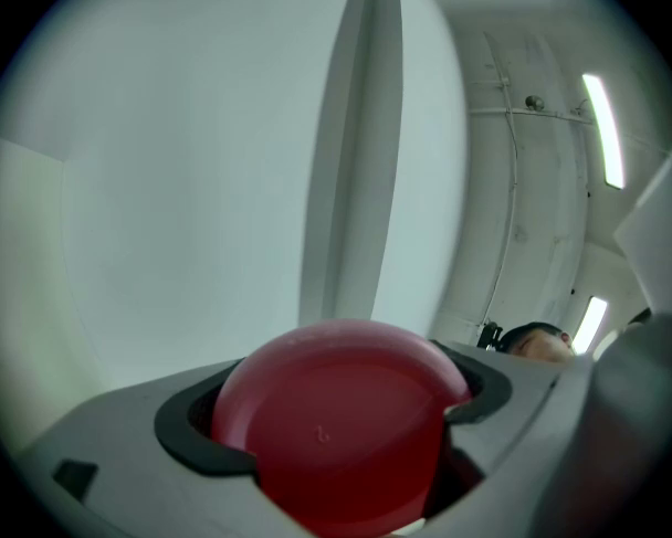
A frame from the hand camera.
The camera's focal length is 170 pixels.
What's the camera depth reading for the spot at (347, 201)? A rough figure will do. 526 mm
Let me know the depth of the spot at (216, 272). A rough figure will do. 322 mm
Out of the spot at (292, 273) and the spot at (447, 269), which one is the farther away? The spot at (447, 269)
Which is the more distant of the spot at (430, 235) and the spot at (208, 157)? The spot at (430, 235)
